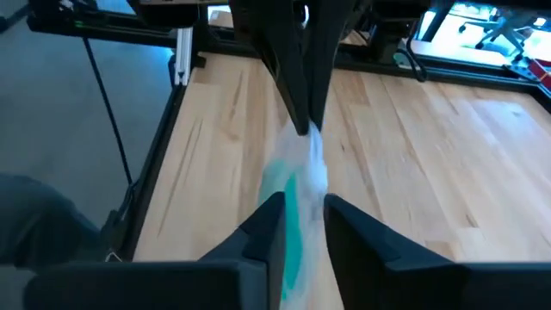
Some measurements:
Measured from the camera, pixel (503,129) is 52 centimeters away.
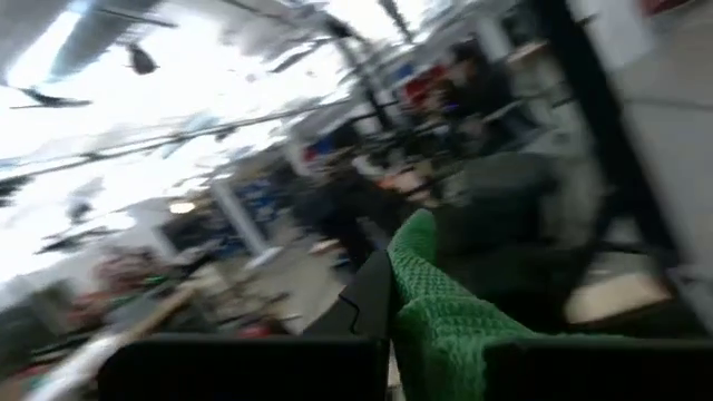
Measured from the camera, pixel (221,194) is 393 centimeters away.
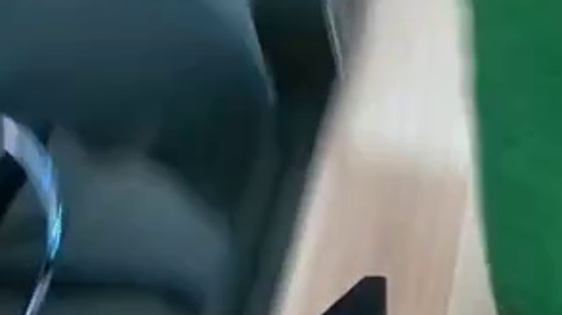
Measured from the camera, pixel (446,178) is 21 centimeters away.
